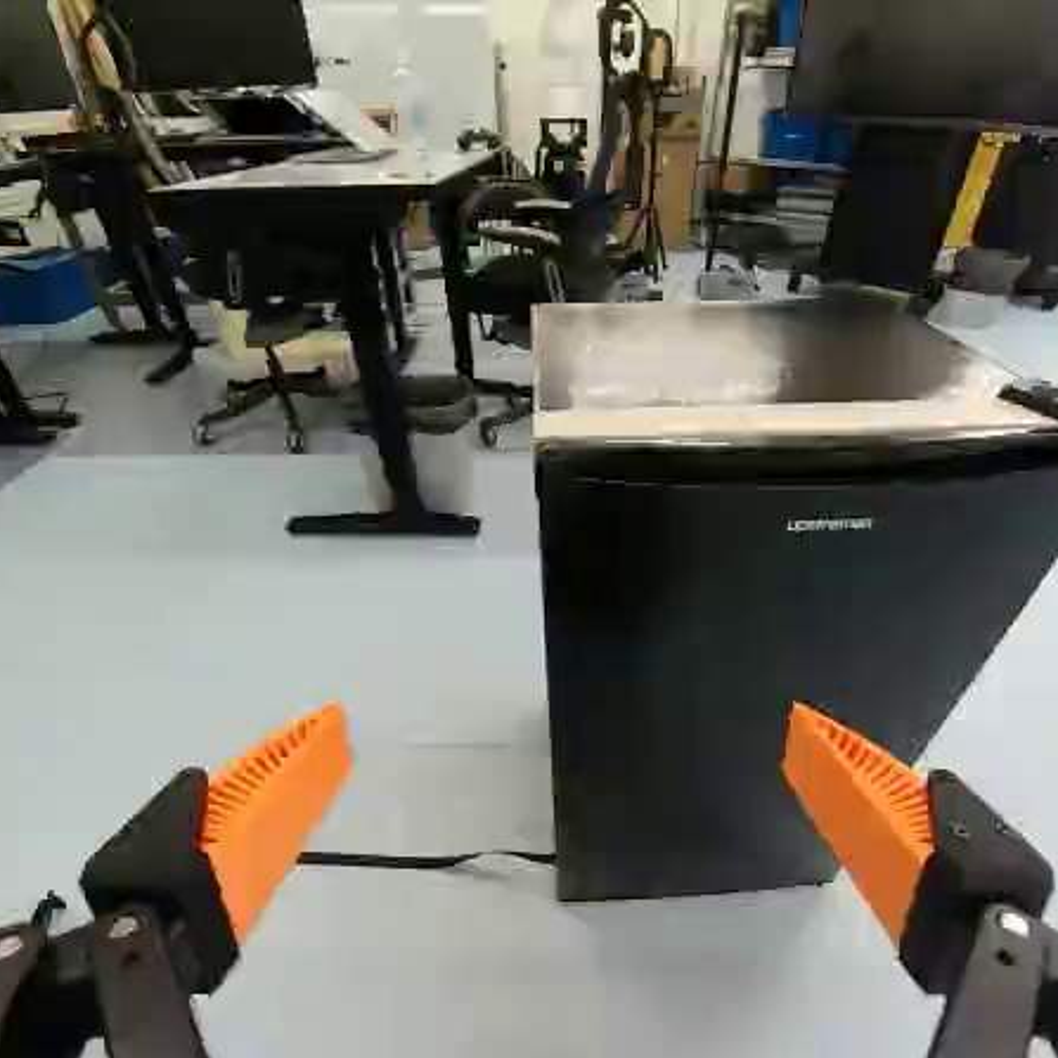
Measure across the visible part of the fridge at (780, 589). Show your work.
Physical size ≈ 45.4 cm
Edge pixels: (543, 602), (1044, 575)
Apparent size = sqrt((1044 - 543)^2 + (602 - 575)^2) = 502 px
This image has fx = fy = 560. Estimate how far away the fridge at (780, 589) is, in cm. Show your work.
Depth = focal length * physical size / apparent size = 560 * 45.4 / 502 = 50.6 cm
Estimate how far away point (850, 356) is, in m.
0.56
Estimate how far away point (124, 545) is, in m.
1.64
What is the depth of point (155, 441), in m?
2.16
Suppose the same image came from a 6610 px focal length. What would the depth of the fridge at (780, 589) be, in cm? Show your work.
Depth = focal length * physical size / apparent size = 6610 * 45.4 / 502 = 597.8 cm
